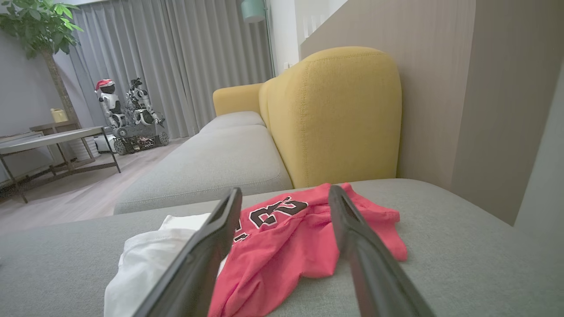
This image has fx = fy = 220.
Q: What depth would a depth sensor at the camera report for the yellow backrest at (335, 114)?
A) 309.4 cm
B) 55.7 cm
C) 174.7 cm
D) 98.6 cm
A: B)
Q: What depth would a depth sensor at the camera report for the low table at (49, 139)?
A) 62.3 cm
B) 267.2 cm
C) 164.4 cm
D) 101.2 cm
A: C)
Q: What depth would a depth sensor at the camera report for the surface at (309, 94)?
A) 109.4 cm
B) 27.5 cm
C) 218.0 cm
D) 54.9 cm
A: D)
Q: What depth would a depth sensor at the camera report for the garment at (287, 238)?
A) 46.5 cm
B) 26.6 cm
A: B)
